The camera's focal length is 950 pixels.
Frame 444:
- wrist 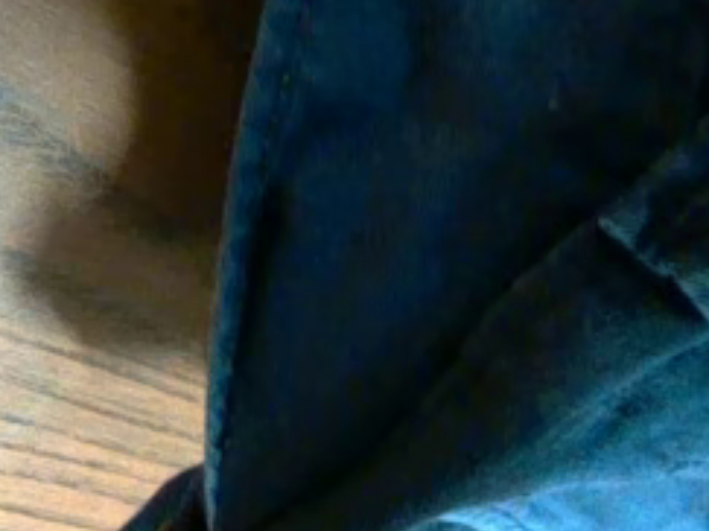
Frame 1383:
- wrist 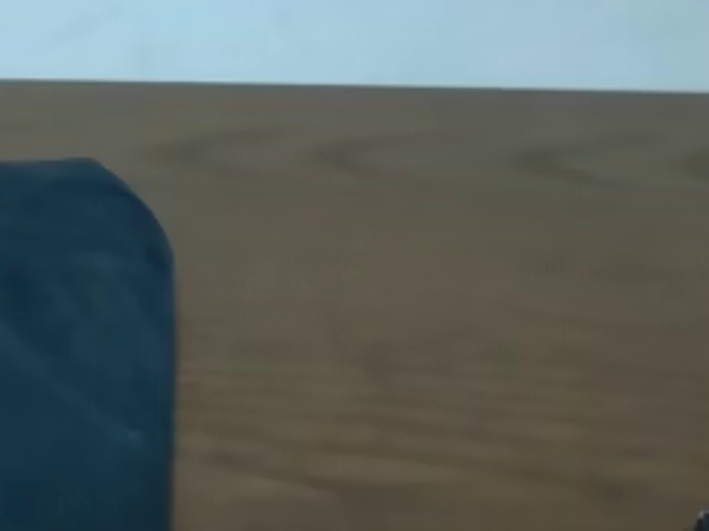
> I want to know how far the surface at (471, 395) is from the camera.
375 mm
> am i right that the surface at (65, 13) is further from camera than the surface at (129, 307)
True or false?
True
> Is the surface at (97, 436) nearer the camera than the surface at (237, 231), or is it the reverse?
The surface at (97, 436)
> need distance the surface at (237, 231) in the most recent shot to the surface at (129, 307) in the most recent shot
110 mm
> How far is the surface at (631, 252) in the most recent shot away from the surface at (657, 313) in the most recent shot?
48 mm
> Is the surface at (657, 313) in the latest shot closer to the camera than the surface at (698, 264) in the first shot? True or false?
False
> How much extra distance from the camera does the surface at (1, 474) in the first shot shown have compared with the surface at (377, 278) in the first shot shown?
21 mm
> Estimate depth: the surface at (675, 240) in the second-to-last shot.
142 mm
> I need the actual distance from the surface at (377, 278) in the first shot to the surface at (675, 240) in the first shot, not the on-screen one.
47 mm
